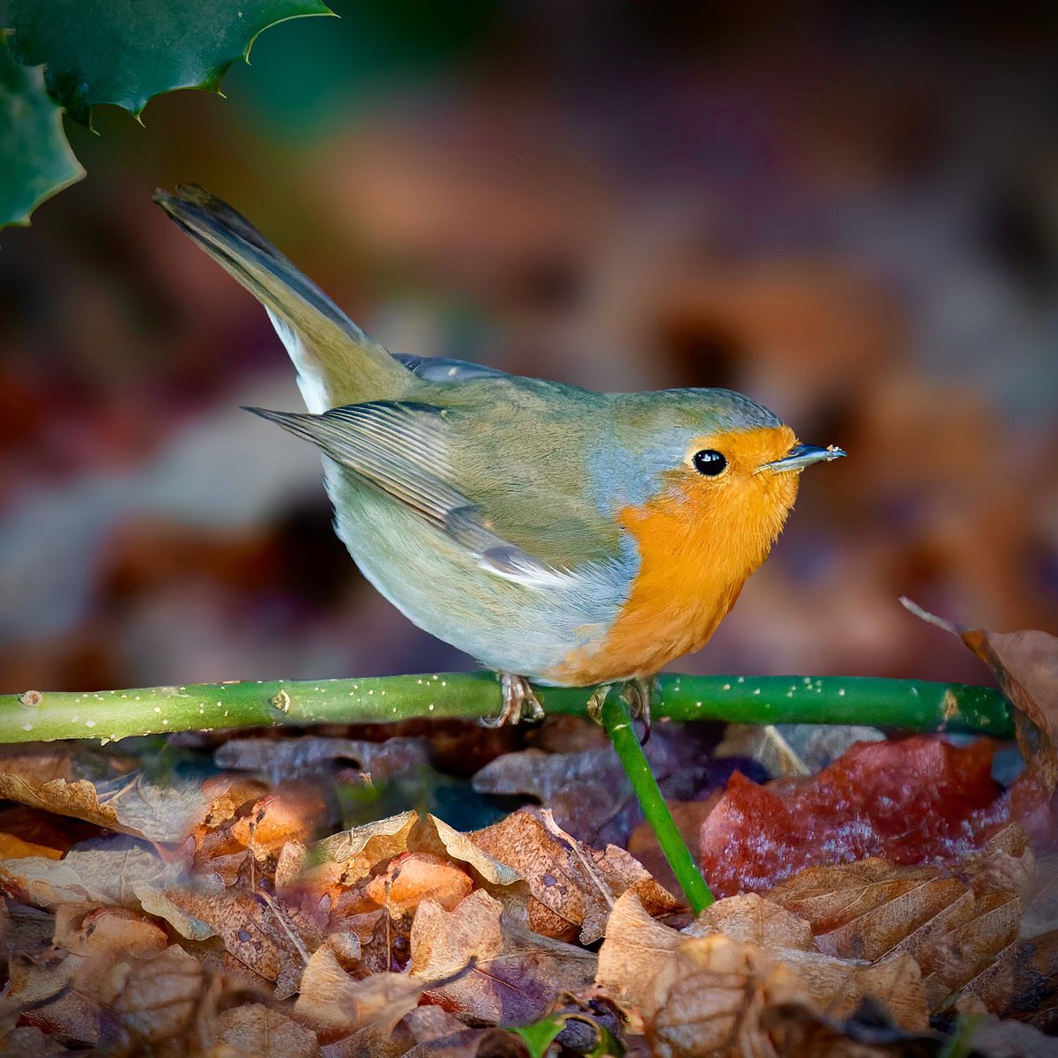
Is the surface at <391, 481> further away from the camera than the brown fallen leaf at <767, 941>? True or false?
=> true
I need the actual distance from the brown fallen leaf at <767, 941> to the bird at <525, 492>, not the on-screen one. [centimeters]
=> 9.4
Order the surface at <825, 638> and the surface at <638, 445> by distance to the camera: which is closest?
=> surface at <638, 445>
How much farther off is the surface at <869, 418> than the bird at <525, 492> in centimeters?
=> 8.8
